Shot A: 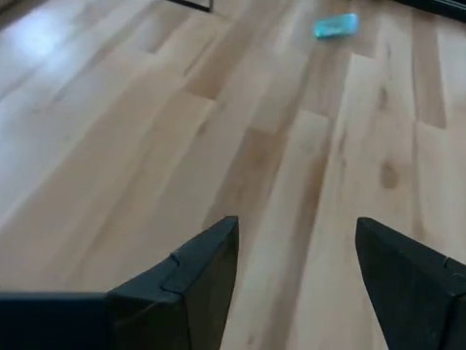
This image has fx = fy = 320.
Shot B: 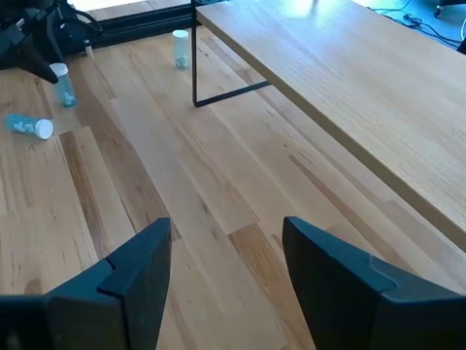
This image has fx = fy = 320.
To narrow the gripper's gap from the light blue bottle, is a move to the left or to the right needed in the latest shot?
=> left
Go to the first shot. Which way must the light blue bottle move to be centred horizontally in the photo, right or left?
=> left
